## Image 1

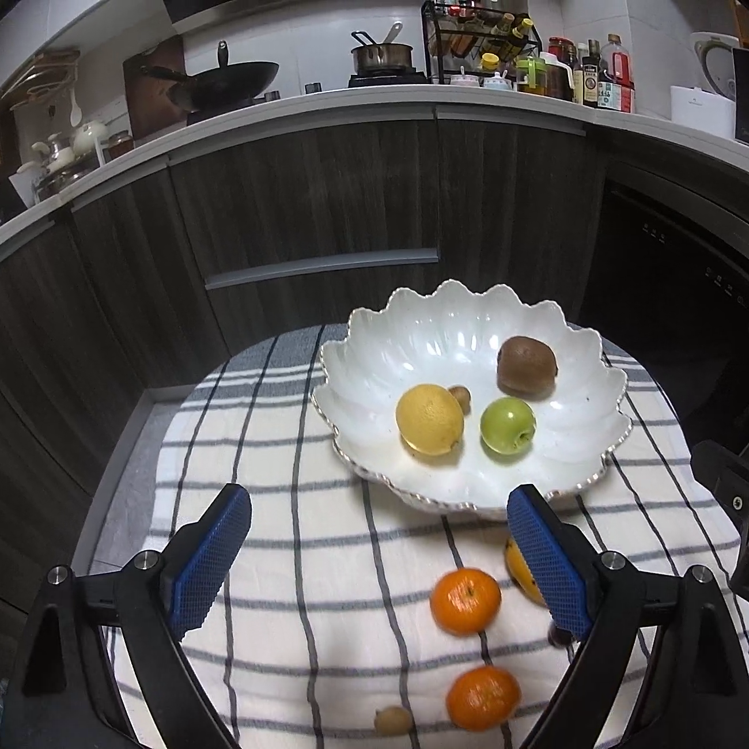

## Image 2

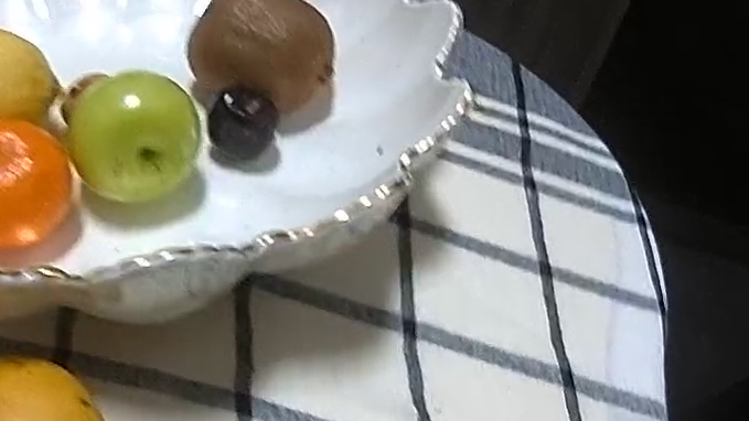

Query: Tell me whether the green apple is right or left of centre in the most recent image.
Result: left
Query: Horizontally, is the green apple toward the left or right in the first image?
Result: right
